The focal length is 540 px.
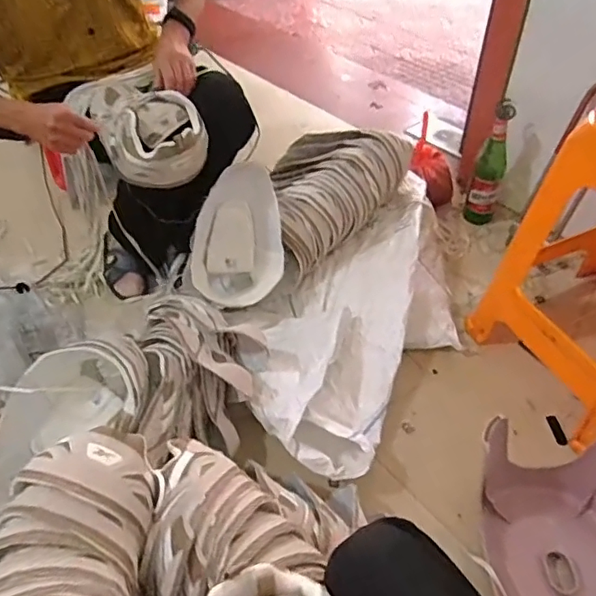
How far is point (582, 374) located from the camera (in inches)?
34.56

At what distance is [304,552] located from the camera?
1.921 feet

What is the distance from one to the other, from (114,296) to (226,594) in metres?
0.873

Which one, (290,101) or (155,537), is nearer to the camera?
(155,537)

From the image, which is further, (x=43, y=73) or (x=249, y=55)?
(x=249, y=55)

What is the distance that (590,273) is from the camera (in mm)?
1249

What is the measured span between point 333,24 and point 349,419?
83.79 inches

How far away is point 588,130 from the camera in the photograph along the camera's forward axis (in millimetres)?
741

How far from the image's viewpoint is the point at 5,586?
1.622 ft

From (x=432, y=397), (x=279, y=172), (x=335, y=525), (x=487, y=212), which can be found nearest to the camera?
(x=335, y=525)

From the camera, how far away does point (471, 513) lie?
87.2 centimetres

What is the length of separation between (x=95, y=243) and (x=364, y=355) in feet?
2.201

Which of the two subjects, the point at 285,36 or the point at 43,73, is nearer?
the point at 43,73

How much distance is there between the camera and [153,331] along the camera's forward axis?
941 mm

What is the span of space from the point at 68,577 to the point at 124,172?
66.3cm

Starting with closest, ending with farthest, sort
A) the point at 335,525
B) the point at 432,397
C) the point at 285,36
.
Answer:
the point at 335,525 → the point at 432,397 → the point at 285,36

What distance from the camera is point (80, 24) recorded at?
41.83 inches

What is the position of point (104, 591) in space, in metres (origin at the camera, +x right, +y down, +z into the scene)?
(-0.180, 0.273, 0.504)

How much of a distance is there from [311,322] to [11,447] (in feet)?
1.782

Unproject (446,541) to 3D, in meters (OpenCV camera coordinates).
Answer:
(0.229, 0.375, 0.836)

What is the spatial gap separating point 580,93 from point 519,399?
0.659m

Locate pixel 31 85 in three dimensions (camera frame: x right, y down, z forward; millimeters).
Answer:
(-550, -437, 1115)

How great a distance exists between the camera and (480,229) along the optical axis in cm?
132.6
